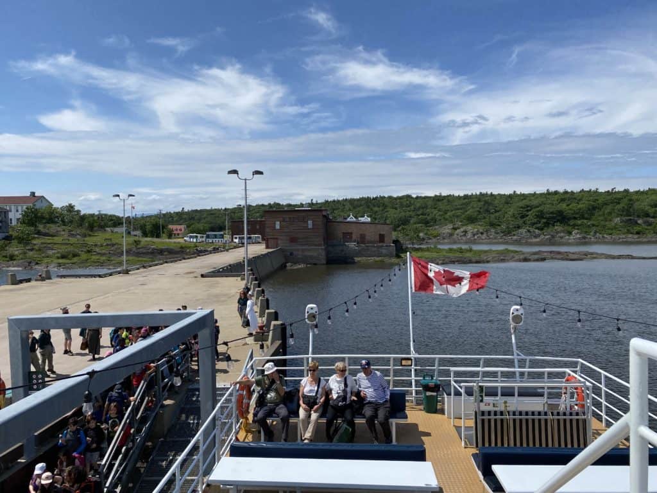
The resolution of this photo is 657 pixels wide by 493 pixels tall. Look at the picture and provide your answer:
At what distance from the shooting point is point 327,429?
8172 millimetres

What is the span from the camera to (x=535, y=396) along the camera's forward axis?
9.66 meters

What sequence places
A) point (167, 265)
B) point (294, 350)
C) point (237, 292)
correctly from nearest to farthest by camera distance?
point (294, 350) → point (237, 292) → point (167, 265)

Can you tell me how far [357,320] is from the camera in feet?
108

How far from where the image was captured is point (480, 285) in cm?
1302

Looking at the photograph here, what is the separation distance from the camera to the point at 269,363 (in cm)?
851

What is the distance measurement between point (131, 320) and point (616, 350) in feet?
81.7

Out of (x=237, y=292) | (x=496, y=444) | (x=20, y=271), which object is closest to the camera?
(x=496, y=444)

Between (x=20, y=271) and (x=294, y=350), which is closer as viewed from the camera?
(x=294, y=350)

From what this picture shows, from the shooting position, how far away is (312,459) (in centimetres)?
585

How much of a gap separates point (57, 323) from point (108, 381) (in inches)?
143

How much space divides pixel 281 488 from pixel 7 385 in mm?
11892

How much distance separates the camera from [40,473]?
22.1ft

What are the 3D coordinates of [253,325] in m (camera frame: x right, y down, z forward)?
(-2.93, 3.05, 19.92)

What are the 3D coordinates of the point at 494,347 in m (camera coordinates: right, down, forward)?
(8.50, 5.18, 26.30)

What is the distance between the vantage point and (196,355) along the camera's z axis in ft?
54.2

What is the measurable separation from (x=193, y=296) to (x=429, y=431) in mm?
23996

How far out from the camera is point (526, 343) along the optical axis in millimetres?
27234

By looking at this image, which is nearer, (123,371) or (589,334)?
(123,371)

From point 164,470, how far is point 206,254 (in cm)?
6272

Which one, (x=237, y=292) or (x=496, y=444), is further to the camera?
(x=237, y=292)

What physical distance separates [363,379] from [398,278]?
1936 inches

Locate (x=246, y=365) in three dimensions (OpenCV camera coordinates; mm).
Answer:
(-1481, 2155, 9289)
